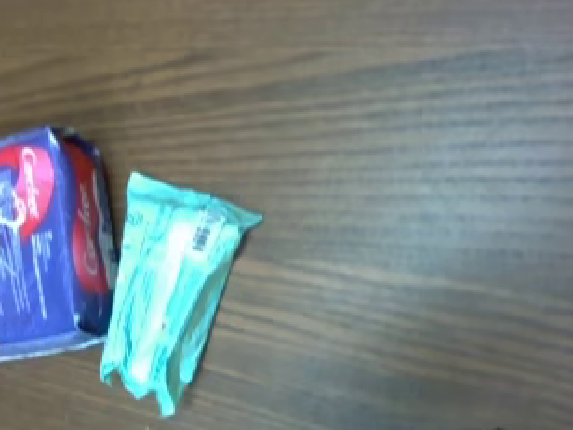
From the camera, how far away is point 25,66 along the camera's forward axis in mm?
408

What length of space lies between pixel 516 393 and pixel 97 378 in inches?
9.52

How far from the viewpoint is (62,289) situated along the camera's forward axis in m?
0.325

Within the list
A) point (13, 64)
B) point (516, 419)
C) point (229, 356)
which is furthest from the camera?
point (13, 64)

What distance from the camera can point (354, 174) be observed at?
348 millimetres

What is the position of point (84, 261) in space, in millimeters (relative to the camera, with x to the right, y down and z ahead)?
(-116, 27, 333)

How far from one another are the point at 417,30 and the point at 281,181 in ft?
0.355

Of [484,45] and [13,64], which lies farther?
[13,64]

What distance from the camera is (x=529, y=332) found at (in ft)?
1.055

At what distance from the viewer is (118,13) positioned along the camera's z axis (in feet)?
1.290

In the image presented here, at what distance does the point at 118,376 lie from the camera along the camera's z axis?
0.373m

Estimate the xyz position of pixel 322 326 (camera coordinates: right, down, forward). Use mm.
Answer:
(19, 63, 345)

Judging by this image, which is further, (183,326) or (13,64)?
(13,64)

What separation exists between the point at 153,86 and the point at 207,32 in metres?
0.047

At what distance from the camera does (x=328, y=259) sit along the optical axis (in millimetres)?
347

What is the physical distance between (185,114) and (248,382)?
16.8cm

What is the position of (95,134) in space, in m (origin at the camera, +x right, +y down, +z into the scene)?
(-0.127, -0.054, 0.390)

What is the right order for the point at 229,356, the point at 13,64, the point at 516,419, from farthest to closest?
the point at 13,64, the point at 229,356, the point at 516,419

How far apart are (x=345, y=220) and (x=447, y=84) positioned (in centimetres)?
8.8

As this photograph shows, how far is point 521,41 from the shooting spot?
33.4 cm

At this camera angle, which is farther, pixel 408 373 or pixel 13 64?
pixel 13 64

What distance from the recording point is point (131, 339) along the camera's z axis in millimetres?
338

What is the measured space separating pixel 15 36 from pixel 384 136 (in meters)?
0.268
